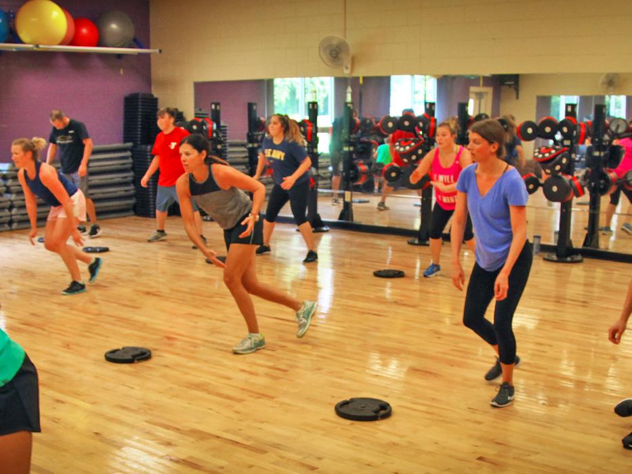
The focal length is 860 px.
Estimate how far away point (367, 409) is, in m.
4.02
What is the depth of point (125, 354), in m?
4.89
